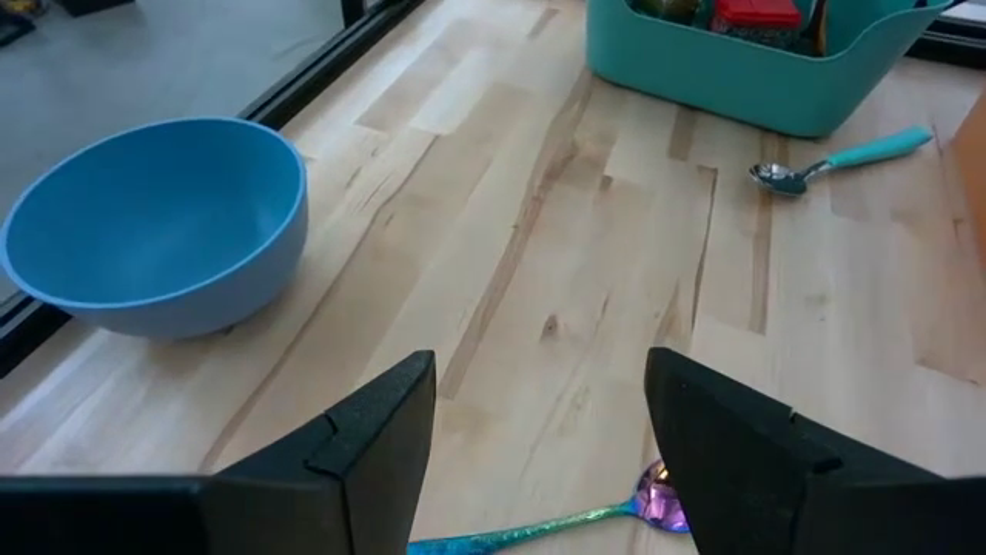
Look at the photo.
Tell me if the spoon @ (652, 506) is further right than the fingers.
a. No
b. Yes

b.

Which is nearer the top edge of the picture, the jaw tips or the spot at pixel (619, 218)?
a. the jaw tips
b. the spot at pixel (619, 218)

b.

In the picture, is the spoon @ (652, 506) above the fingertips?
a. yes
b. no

b.

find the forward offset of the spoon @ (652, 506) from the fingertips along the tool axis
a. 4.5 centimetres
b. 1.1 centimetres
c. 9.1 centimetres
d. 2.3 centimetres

c.

